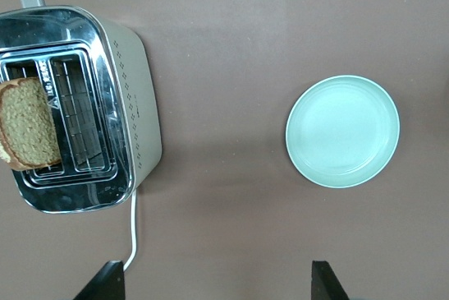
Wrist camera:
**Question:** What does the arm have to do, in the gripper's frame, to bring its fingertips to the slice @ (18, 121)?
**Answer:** left 23.7 cm, up 7.5 cm and forward 19.5 cm

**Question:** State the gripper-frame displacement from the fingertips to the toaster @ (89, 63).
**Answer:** left 16.1 cm, up 14.0 cm and forward 21.1 cm

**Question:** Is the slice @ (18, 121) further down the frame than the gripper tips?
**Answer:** no

